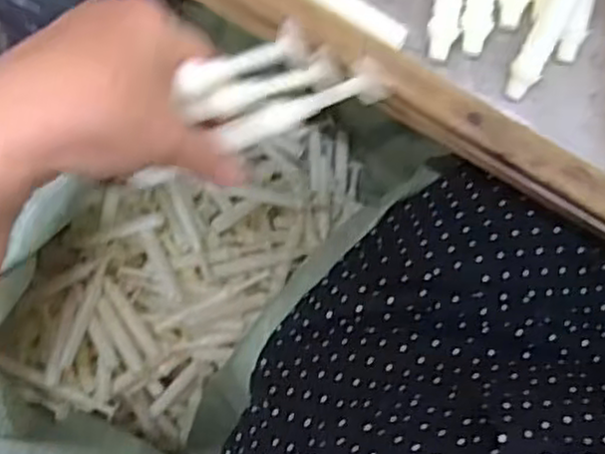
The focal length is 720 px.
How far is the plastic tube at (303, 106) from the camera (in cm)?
31.8
